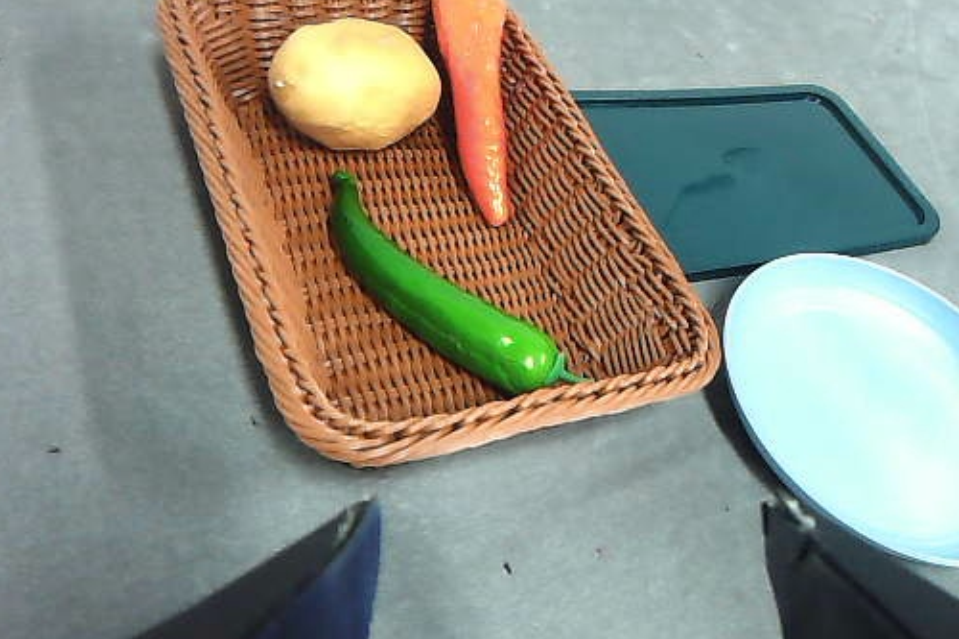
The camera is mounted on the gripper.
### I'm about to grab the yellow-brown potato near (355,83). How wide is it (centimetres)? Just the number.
8.3

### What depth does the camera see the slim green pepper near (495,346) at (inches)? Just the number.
14.6

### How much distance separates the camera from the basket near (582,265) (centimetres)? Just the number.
43.7

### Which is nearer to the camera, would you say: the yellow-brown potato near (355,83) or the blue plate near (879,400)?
yellow-brown potato

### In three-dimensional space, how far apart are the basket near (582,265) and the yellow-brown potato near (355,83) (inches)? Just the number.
5.5

